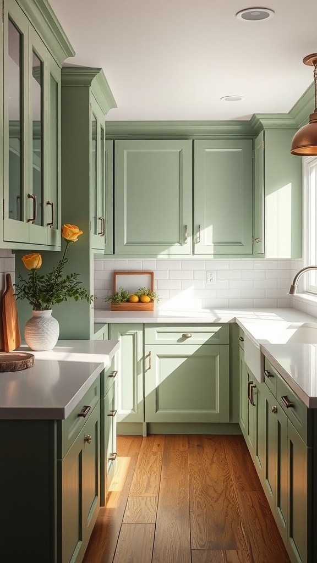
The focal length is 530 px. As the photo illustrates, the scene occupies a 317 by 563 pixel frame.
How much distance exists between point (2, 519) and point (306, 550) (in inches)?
41.8

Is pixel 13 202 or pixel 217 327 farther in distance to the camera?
pixel 217 327

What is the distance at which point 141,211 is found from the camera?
425 centimetres

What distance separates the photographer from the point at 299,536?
2014 millimetres

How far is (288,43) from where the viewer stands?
105 inches

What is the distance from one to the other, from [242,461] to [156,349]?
1012 mm

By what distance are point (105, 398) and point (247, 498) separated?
3.47 feet

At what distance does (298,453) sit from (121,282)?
285cm

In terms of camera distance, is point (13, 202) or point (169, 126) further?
point (169, 126)

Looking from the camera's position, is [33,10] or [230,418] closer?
[33,10]

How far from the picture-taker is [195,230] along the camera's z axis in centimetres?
425

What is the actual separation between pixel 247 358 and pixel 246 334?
16 centimetres

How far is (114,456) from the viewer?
3.15 m

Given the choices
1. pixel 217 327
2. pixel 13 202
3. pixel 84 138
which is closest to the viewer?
pixel 13 202

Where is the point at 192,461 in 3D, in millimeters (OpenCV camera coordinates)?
(231, 1229, 3619)

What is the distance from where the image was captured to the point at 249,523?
9.10 ft

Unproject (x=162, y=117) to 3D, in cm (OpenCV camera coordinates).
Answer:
(3, -127, 410)

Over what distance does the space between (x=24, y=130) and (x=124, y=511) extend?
2045 millimetres

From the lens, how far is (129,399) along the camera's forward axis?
4066mm

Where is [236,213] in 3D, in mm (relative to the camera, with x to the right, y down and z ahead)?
(626, -547, 4270)

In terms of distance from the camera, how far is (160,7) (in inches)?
90.5

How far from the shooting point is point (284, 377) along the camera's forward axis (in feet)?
7.04

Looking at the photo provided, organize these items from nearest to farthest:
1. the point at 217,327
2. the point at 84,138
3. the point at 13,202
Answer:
the point at 13,202 → the point at 84,138 → the point at 217,327
